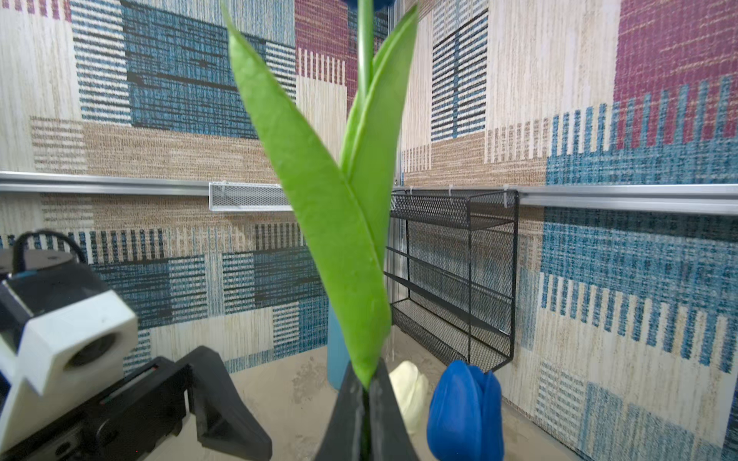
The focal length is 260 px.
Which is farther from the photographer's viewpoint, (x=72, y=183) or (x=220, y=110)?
(x=220, y=110)

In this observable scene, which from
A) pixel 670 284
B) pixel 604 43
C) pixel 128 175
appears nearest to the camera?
pixel 670 284

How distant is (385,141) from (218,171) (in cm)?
62.2

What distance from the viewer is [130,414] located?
158 millimetres

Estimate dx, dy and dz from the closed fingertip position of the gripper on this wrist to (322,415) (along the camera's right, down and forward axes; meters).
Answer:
(-0.077, 0.271, 0.379)

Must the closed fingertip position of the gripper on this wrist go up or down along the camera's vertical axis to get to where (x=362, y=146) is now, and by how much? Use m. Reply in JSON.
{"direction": "up", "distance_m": 0.073}

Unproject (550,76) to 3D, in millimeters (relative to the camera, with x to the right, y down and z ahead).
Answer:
(303, -231, 423)

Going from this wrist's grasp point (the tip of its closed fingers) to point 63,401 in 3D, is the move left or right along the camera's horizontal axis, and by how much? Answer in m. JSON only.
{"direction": "left", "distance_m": 0.158}

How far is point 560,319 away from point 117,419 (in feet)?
1.855

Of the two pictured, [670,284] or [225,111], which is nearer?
[670,284]

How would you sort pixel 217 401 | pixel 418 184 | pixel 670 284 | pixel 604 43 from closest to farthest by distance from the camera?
pixel 217 401, pixel 670 284, pixel 604 43, pixel 418 184

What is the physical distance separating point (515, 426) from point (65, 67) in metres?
0.989

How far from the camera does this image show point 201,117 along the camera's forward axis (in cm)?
56.5

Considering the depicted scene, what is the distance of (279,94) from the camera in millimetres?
65

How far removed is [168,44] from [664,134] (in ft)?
2.726

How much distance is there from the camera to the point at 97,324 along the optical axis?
120mm

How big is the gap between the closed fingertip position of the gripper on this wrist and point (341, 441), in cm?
3.5

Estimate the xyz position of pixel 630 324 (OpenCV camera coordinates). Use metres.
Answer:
(0.378, 0.130, 0.368)

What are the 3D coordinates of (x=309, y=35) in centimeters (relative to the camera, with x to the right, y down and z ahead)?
(-13.9, -45.2, 65.4)

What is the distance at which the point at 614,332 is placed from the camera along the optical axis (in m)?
0.384

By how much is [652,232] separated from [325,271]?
476mm

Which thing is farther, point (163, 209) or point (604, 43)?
point (163, 209)

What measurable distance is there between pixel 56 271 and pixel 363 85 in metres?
0.168

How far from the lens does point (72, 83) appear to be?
466mm

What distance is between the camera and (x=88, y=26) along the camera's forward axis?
0.467m

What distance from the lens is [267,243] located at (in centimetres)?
66.2

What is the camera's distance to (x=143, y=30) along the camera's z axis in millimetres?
503
